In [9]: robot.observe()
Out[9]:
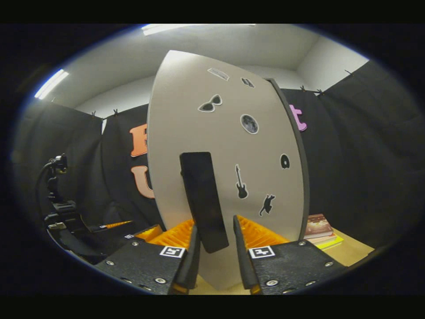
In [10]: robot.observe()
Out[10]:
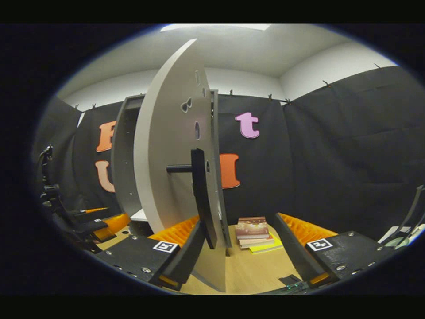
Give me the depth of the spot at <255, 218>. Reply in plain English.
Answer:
Its depth is about 28 centimeters.
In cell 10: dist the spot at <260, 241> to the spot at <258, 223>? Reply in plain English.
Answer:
Estimated: 6 centimeters.
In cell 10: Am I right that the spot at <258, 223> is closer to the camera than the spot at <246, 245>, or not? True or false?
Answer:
false
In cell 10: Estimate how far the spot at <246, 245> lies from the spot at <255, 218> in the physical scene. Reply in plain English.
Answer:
They're about 9 centimeters apart.
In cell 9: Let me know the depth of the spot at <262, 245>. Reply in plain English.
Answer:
Maybe 7 centimeters.
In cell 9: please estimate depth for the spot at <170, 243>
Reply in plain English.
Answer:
About 8 centimeters.
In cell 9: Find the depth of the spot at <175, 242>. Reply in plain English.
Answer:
That's 8 centimeters.
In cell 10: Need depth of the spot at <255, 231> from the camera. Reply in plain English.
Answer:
It's about 22 centimeters away.
